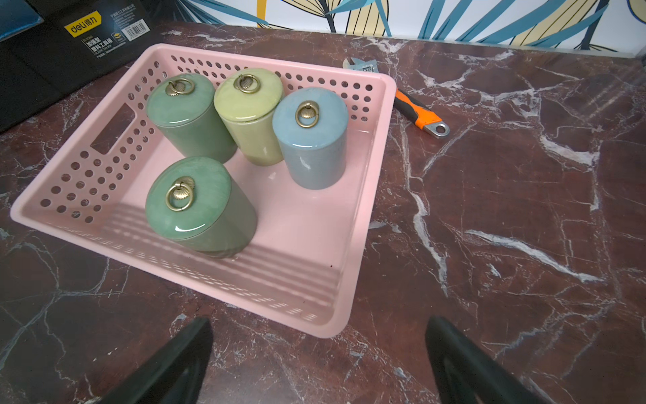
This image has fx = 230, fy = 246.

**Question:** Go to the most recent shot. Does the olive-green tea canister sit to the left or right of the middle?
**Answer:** left

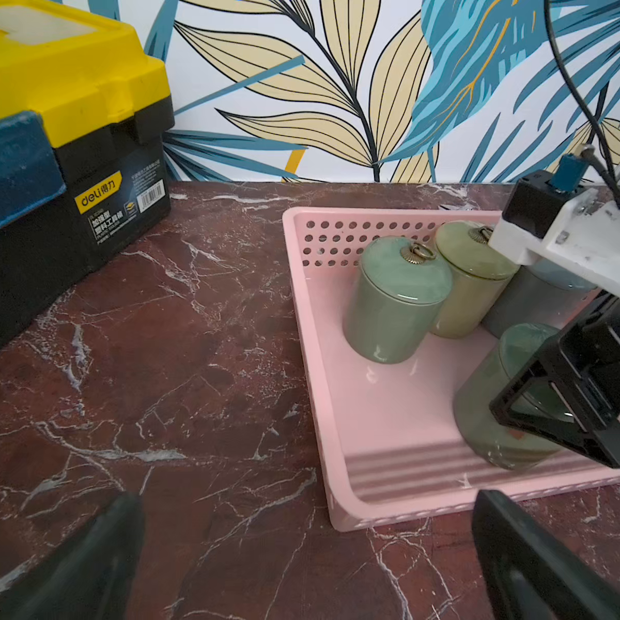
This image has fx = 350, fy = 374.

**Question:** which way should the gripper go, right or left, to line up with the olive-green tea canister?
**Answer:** right

